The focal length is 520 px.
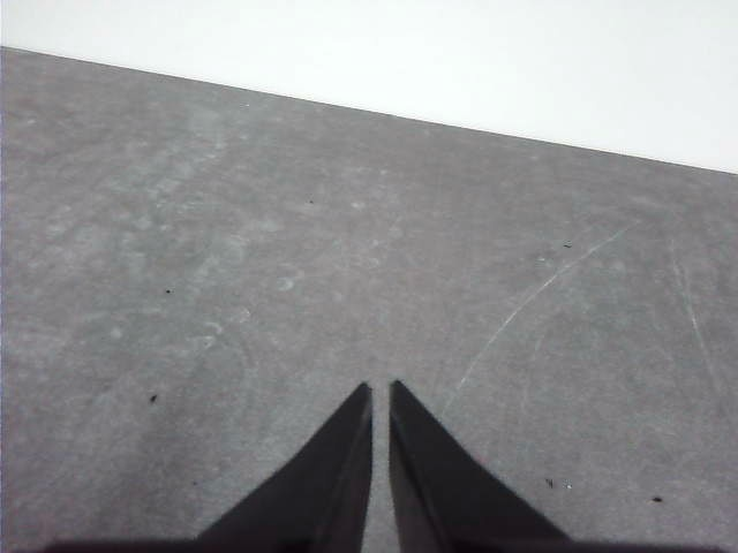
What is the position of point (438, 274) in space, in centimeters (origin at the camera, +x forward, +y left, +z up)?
(38.8, -4.5, 0.0)

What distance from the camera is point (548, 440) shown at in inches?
10.69

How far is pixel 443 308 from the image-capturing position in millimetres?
354

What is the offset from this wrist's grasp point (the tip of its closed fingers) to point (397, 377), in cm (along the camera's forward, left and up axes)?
(17.0, -1.0, -2.8)

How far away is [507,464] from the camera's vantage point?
0.837 ft

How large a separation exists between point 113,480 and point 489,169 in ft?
1.562

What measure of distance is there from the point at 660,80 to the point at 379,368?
0.553m

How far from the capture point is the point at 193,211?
0.410 meters

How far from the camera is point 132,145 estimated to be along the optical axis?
0.491 m

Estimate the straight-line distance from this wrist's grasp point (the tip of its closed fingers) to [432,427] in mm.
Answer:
27

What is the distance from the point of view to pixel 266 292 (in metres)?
0.340

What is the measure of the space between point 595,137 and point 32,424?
2.192 ft

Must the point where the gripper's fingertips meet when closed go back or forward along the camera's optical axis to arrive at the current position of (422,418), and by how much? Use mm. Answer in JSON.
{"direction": "back", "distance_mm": 22}

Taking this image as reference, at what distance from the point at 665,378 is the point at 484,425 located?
0.136 meters

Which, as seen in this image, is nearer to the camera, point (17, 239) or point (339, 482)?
point (339, 482)

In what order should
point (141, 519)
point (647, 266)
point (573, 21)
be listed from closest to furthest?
point (141, 519) → point (647, 266) → point (573, 21)

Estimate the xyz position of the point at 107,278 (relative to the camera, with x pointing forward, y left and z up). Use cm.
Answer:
(32.6, 16.9, -0.2)

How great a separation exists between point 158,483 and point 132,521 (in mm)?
18

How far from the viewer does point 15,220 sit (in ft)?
1.191

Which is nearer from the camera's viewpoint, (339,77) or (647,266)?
(647,266)

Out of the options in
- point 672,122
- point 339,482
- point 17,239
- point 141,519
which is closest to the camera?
point 339,482

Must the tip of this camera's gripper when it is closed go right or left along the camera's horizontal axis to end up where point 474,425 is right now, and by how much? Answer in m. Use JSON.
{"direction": "right", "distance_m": 0.049}

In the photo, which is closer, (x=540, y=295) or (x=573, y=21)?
(x=540, y=295)

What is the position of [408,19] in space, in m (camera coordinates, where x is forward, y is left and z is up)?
(0.619, -0.036, 0.304)

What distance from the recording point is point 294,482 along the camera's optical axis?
0.261 feet

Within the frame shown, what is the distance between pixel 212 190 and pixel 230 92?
28.2cm

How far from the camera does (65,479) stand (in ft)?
0.705
